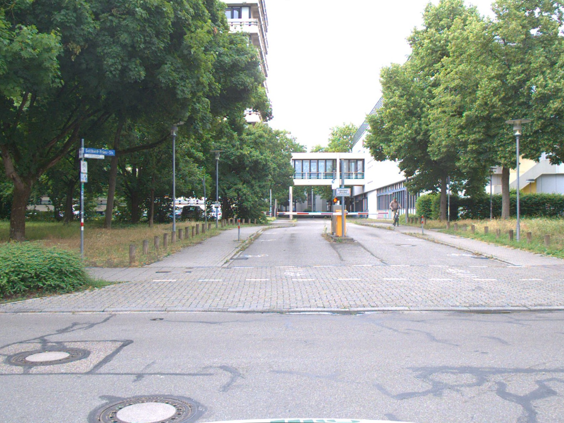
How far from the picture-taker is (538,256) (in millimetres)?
16496

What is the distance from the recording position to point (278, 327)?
7.73 m

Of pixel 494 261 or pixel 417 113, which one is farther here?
pixel 417 113

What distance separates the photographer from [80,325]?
8.15m

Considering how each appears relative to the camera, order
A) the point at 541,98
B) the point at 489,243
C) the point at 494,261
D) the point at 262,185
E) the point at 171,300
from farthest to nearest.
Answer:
the point at 262,185
the point at 541,98
the point at 489,243
the point at 494,261
the point at 171,300

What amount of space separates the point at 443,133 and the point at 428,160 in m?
7.94

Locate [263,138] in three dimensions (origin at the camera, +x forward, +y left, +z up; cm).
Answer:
(4590, 146, 561)

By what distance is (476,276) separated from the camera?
12707 millimetres

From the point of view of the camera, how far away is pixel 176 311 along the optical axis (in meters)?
9.27

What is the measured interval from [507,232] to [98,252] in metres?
16.0

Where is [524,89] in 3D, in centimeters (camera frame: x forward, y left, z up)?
(2740, -1170, 561)

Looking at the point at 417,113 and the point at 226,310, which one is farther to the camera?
the point at 417,113

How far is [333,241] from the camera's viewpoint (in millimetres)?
22631

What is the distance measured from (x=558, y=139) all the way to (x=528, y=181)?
16461 mm

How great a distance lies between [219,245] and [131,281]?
29.3 ft

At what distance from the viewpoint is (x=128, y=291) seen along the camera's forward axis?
1105cm

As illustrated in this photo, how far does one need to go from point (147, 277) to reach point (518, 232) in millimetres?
14121

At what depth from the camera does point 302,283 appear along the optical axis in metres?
11.7

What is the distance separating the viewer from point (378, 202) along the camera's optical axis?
7676 cm

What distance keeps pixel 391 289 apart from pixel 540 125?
19585mm

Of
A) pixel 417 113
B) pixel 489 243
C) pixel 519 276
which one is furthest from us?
pixel 417 113

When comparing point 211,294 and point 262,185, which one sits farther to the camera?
point 262,185

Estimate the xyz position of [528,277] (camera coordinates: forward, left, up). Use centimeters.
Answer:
(1264, -548, -139)
